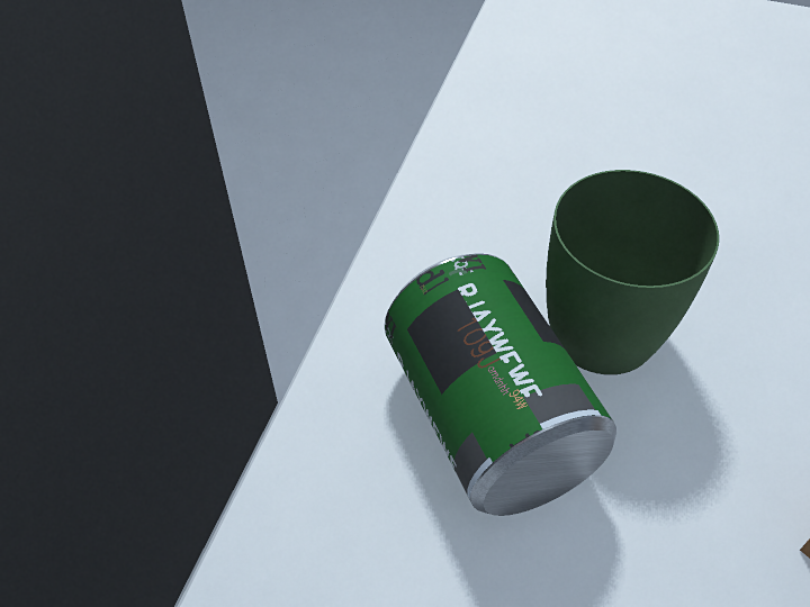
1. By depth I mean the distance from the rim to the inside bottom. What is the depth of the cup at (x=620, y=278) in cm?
8.0
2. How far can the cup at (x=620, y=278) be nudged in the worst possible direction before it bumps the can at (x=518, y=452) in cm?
1.1
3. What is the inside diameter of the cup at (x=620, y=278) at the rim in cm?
7.7
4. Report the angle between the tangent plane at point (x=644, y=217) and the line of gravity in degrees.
3
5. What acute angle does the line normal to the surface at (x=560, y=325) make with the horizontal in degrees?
9
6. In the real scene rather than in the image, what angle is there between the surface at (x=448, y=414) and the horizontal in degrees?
64
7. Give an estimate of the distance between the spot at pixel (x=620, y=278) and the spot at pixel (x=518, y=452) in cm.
17.0
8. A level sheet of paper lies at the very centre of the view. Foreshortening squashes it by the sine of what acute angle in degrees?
52
